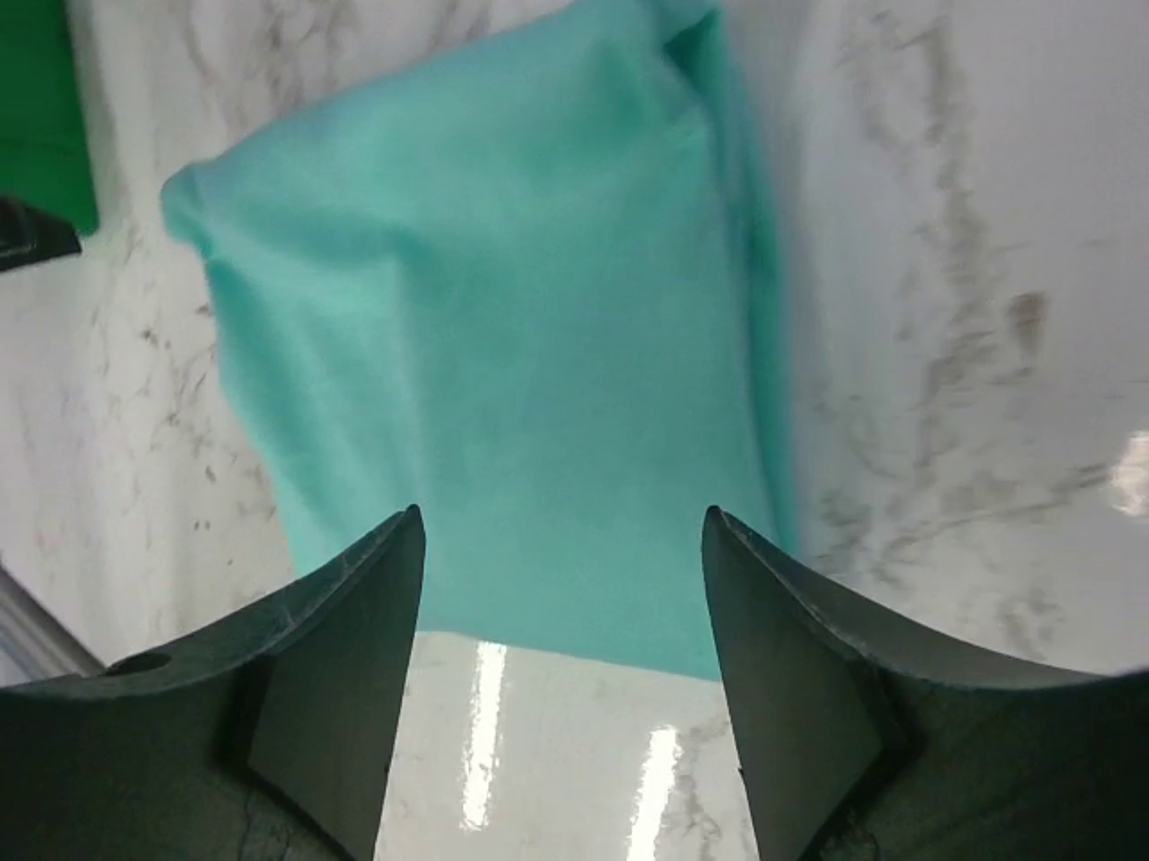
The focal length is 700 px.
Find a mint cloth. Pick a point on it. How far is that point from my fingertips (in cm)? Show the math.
Where the fingertips would meet: at (562, 530), depth ≈ 14.9 cm
Mint cloth: at (492, 278), depth ≈ 21.0 cm
Forward = object depth - fingertip depth = 21.0 - 14.9 = 6.1 cm
Right of the fingertips ≈ -2.2 cm
Down from the fingertips ≈ -6.7 cm
Total distance = √(forward² + right² + down²) = √(6.1² + (-2.2)² + (-6.7)²) = 9.3 cm
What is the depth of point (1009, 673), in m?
0.066
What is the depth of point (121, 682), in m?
0.063
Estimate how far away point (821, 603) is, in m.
0.094
